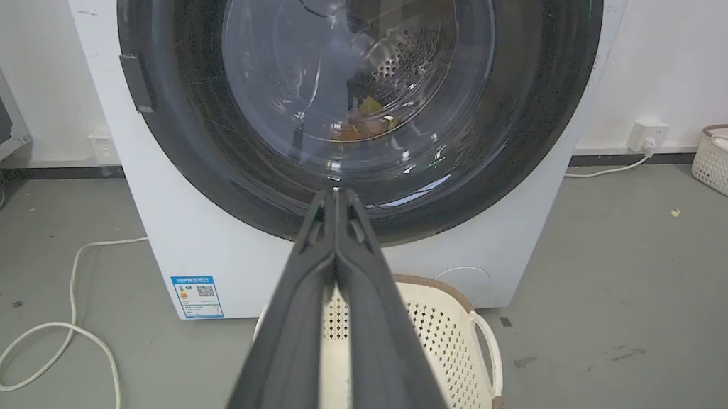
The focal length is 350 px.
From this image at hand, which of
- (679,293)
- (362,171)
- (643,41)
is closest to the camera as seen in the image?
(362,171)

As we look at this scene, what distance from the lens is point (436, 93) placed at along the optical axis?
451 mm

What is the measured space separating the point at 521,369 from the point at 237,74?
0.65 m

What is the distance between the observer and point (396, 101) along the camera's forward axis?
456 millimetres

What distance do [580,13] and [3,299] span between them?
44.13 inches

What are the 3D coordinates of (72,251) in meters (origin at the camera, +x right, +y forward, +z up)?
(-0.717, 0.796, -0.118)

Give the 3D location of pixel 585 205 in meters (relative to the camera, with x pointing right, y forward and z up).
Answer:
(0.627, 1.017, -0.002)

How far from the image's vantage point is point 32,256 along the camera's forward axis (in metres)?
0.78

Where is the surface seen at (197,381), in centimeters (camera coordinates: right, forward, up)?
(-27.7, 57.3, -29.6)

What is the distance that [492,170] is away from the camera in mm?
445

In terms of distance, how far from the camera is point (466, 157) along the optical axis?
440 mm

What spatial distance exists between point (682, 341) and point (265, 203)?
2.655ft

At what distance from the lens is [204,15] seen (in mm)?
340

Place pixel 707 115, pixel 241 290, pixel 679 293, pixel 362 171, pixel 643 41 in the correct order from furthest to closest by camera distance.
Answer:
1. pixel 707 115
2. pixel 643 41
3. pixel 679 293
4. pixel 241 290
5. pixel 362 171

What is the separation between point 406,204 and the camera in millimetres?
467

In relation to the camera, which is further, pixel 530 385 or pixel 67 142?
pixel 67 142

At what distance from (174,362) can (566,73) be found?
727 mm

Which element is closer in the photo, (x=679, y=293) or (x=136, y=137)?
(x=136, y=137)

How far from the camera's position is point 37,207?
0.93 metres

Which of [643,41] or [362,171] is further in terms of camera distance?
[643,41]

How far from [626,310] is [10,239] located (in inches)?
57.48

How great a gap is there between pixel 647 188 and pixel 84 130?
173.4cm

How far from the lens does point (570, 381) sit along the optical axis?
0.61 metres
